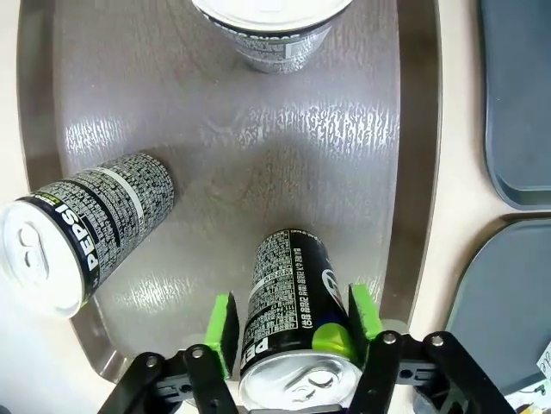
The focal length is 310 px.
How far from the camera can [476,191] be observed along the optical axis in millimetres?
209

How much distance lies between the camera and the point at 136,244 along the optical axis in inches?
5.94

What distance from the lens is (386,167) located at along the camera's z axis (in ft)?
0.66

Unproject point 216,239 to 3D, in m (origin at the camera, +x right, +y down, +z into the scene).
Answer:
(-0.042, 0.020, 0.221)

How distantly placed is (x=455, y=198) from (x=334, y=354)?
17.4 centimetres

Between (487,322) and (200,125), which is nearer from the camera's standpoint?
(200,125)

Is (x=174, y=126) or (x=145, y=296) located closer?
(x=174, y=126)

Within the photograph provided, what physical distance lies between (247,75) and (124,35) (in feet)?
0.30

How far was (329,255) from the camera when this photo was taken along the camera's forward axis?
0.22 meters

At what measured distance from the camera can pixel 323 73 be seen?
181 millimetres

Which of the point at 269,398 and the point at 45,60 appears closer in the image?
the point at 269,398

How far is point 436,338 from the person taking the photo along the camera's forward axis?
9.6cm

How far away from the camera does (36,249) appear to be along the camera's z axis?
3.69 inches

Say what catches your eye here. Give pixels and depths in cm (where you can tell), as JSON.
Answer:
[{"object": "black soda can", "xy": [289, 324]}, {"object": "brown tray", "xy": [344, 154], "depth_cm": 19.9}]

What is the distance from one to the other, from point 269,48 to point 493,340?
358 mm

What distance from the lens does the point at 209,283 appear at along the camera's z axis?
0.768ft

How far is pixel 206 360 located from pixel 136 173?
10.9 cm

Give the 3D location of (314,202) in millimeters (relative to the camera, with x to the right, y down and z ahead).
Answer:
(27, -6, 210)
